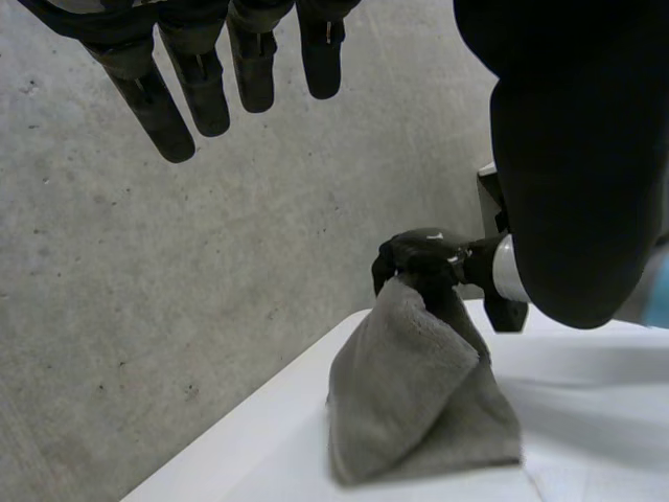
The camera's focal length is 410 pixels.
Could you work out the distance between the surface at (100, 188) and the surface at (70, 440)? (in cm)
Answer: 35.0 centimetres
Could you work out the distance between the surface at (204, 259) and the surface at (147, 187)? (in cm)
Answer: 15.0 centimetres
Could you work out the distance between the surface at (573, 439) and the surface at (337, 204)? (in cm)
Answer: 70.4 centimetres
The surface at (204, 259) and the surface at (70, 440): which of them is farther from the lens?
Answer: The surface at (204, 259)
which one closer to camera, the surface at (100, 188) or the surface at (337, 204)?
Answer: The surface at (100, 188)
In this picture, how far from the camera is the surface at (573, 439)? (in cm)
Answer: 40.4 centimetres
